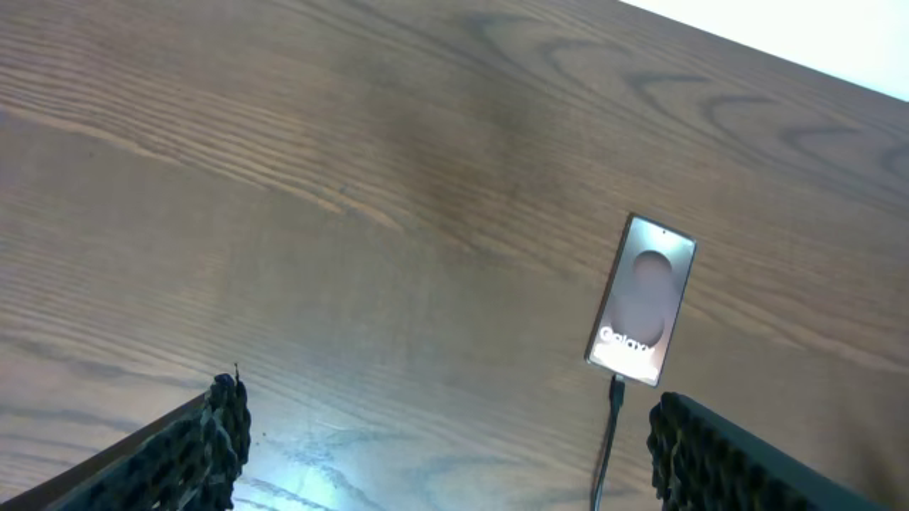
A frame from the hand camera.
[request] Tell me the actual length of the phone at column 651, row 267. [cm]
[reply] It's about 15.9 cm long.
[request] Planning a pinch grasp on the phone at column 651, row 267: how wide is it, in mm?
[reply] It measures about 77 mm.
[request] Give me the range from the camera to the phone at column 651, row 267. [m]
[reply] The depth is 0.476 m.
